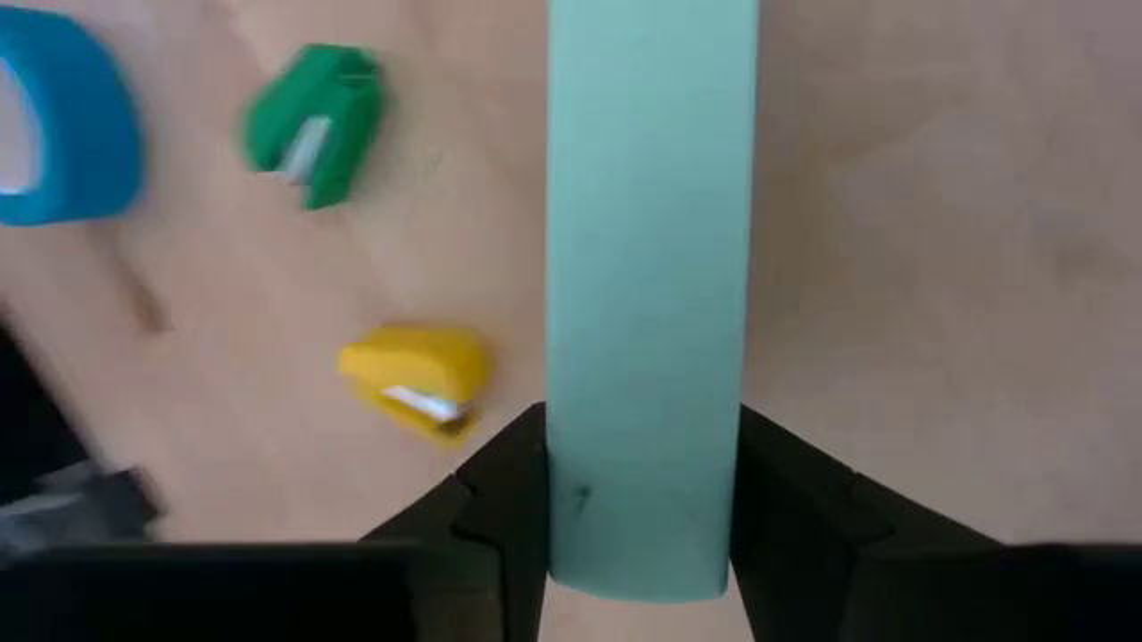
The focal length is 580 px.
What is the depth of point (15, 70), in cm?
15.8
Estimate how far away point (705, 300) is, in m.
0.079
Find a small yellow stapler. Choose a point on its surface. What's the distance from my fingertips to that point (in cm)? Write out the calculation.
Where the fingertips would meet: pixel (629, 423), depth ≈ 10.9 cm
Small yellow stapler: pixel (418, 368), depth ≈ 15.0 cm
Forward = object depth - fingertip depth = 15.0 - 10.9 = 4.1 cm
Right of the fingertips ≈ -5.1 cm
Down from the fingertips ≈ -0.7 cm
Straight-line distance = √(forward² + right² + down²) = √(4.1² + (-5.1)² + (-0.7)²) = 6.6 cm
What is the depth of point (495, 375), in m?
0.161
